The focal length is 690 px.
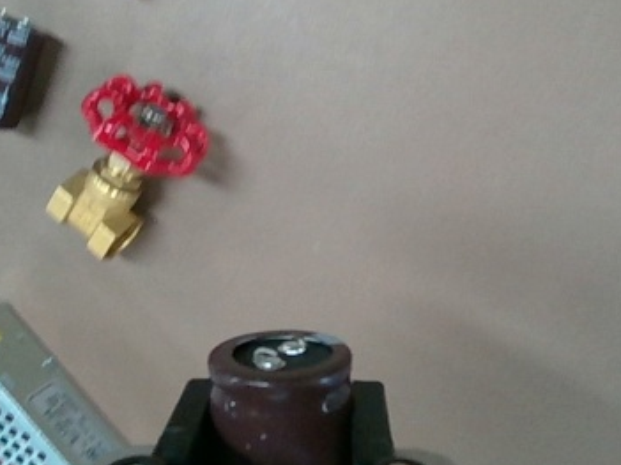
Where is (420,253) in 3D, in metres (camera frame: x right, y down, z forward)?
(0.046, 0.009, 0.289)

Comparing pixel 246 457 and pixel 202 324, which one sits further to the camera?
pixel 202 324

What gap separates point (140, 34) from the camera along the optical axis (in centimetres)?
29.7

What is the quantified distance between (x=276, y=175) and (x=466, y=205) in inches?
3.18

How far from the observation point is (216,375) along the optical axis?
0.472ft

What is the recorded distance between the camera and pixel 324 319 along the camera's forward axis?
11.88 inches

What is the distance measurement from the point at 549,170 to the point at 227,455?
0.609 ft

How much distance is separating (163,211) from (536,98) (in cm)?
16.7

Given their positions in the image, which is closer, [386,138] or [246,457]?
[246,457]

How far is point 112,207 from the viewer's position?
0.287m

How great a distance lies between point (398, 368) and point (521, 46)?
14.4cm

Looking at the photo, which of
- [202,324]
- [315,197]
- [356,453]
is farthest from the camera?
[202,324]

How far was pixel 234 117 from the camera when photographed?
295 millimetres

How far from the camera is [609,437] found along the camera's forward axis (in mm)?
286

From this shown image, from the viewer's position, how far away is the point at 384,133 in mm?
283

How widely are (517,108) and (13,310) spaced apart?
0.249 meters

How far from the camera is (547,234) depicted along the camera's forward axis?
27.7 cm

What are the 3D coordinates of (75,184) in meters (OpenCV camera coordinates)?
(-0.100, -0.021, 0.292)

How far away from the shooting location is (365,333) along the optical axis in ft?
0.981

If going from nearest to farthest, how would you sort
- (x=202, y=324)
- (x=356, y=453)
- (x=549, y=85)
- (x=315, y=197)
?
1. (x=356, y=453)
2. (x=549, y=85)
3. (x=315, y=197)
4. (x=202, y=324)

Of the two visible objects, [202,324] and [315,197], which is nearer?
[315,197]

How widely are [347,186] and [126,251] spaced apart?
10.6cm

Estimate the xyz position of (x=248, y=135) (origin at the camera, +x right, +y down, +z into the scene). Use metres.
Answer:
(-0.027, -0.042, 0.295)
